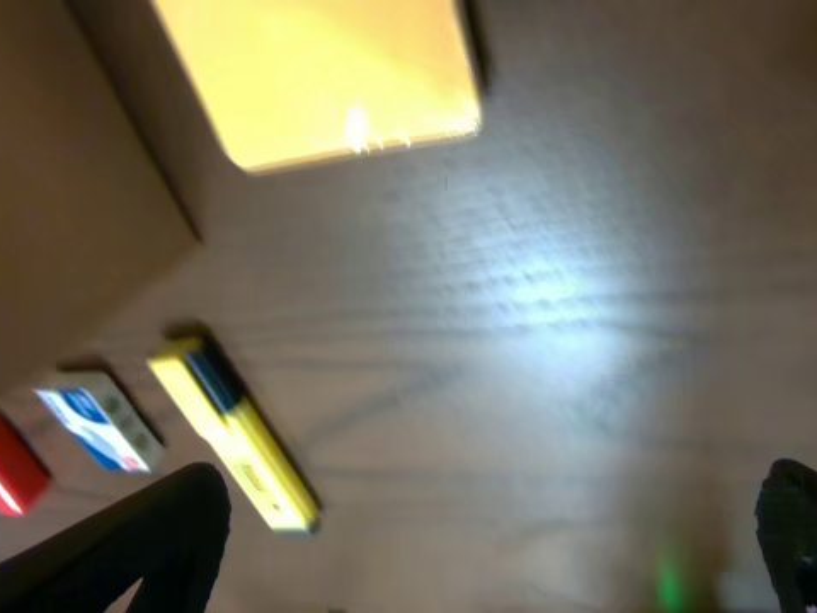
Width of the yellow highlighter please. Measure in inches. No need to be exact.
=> In reality, the yellow highlighter is 1in wide.
